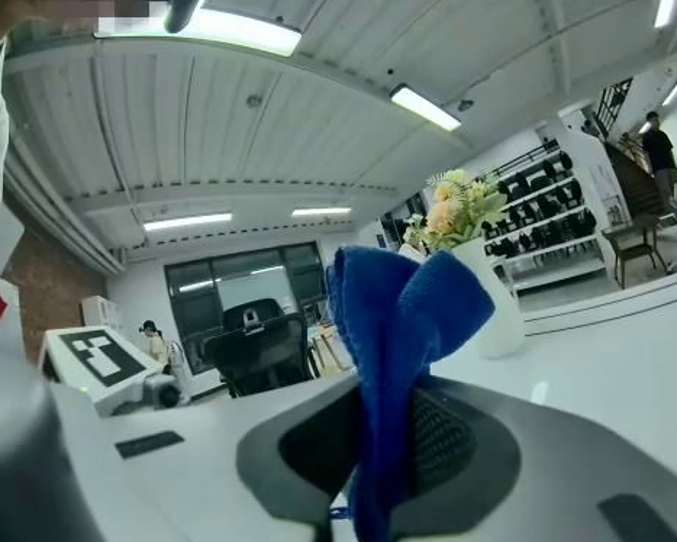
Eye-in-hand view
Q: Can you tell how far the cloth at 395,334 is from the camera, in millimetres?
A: 91 millimetres or so.
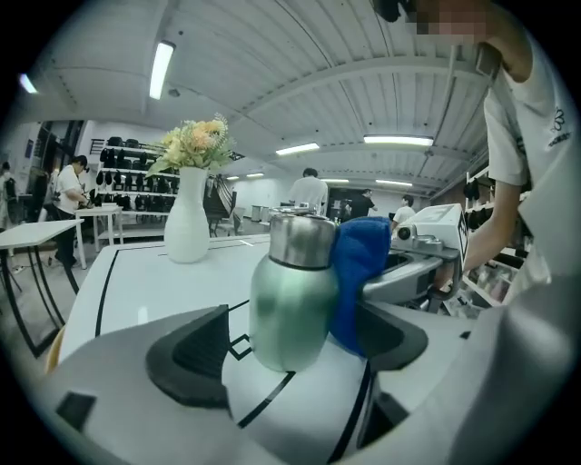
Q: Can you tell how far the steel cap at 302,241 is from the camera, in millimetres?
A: 85 millimetres or so.
